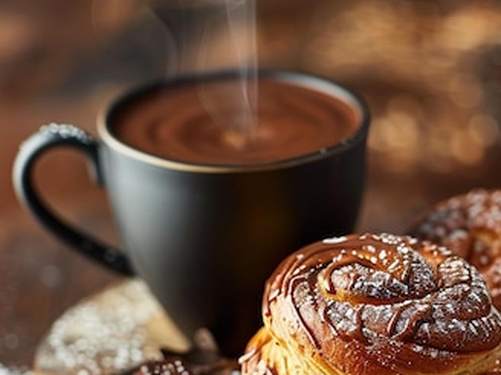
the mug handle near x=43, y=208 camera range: 28.7 inches
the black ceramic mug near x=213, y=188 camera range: 26.5 inches
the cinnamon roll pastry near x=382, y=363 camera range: 24.0 inches
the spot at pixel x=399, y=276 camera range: 24.6 inches
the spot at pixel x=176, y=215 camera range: 26.8 inches
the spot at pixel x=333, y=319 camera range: 24.3 inches
